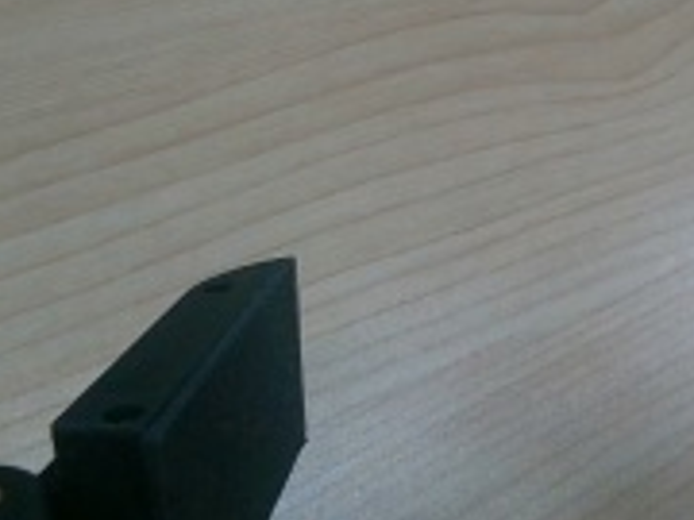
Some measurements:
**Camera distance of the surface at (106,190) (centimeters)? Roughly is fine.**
Close to 17 centimeters.

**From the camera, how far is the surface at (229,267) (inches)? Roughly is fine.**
The depth is 6 inches.

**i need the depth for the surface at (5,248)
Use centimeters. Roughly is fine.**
It's 16 centimeters away.

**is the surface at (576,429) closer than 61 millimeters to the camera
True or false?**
False.

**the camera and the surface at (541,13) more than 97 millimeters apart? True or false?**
True.

